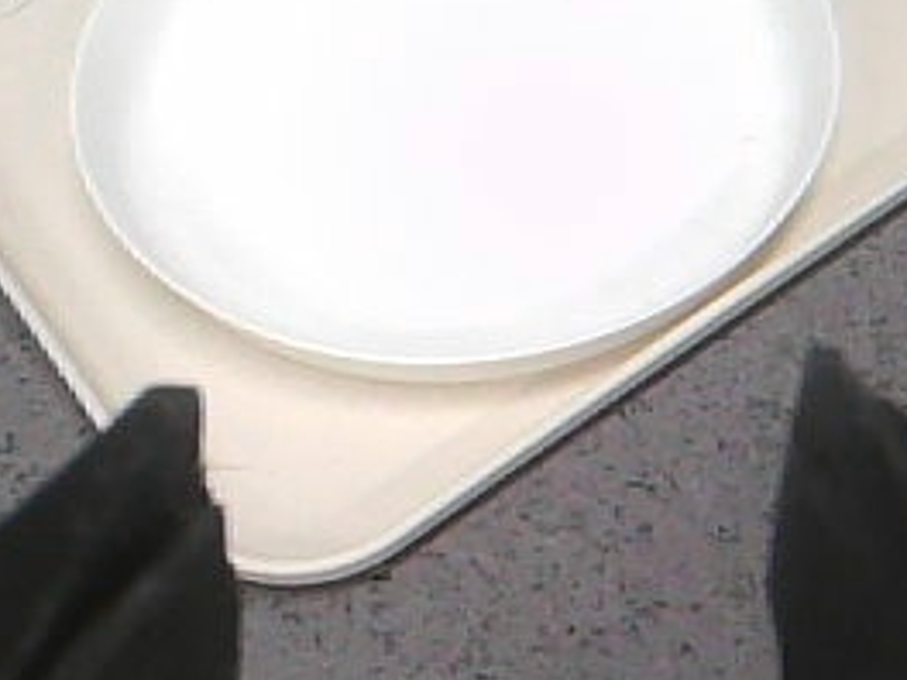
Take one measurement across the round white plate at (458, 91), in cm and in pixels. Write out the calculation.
Actual size ≈ 18.0 cm
Opposite edges: (73, 94), (836, 94)
Apparent size = 836 - 73 = 763 px
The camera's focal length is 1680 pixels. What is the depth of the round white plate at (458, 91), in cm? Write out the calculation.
Depth = focal length · actual size / apparent size = 1680 · 18.0 / 763 = 39.6 cm
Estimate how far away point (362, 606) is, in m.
0.33
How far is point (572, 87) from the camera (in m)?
0.41
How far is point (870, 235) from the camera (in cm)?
38.4
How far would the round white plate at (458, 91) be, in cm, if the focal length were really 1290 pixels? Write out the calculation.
Depth = focal length · actual size / apparent size = 1290 · 18.0 / 763 = 30.4 cm
